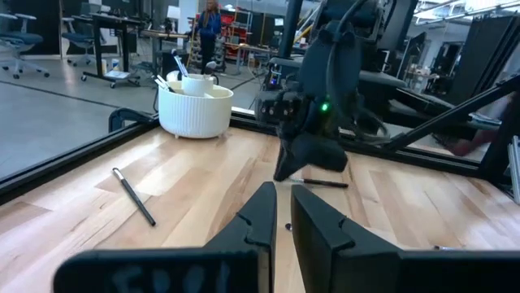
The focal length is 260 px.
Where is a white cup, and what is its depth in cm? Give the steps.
Location: (197, 86)
Edges: (182, 85), (213, 85)
Size in the image = 213 - 182 = 31 px
Real size ≈ 5.9 cm
Depth = focal length · real size / size in the image = 260 · 5.9 / 31 = 49.5 cm
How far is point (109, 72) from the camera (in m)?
3.984
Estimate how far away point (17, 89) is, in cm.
312.0
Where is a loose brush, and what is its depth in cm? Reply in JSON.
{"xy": [134, 195], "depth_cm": 32.9}
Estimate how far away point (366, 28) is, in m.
0.315
